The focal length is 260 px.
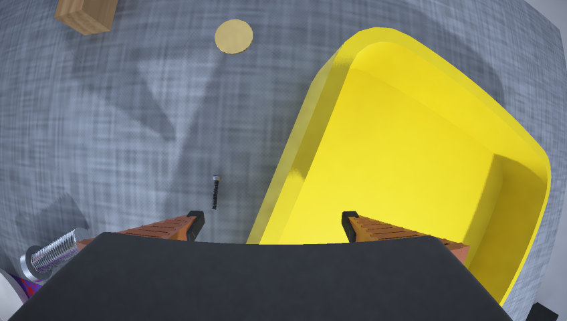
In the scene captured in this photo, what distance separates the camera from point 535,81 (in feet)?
0.597

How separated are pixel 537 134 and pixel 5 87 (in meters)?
0.551

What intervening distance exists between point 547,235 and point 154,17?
1.608ft

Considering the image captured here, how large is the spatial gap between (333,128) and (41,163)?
0.768 ft

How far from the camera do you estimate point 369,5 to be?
160mm

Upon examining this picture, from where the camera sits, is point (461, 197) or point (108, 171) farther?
point (461, 197)

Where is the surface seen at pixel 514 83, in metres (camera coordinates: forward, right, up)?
(0.178, 0.233, 0.078)

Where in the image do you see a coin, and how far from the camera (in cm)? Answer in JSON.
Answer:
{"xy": [233, 37], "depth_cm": 15.2}

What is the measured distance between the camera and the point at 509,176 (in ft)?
0.563

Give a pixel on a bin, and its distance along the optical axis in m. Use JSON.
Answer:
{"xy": [408, 159], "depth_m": 0.168}

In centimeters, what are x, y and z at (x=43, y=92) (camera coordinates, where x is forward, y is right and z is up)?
(14.2, -19.8, 5.6)

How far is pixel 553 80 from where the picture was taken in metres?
0.186

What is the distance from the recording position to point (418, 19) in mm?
164

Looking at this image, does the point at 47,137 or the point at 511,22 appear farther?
the point at 511,22

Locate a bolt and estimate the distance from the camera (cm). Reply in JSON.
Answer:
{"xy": [215, 191], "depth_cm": 15.8}

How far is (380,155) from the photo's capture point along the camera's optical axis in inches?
6.54

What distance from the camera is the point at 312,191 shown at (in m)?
0.164

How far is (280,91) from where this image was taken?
0.160 meters

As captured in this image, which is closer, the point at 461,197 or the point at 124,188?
the point at 124,188

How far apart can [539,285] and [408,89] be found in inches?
15.03
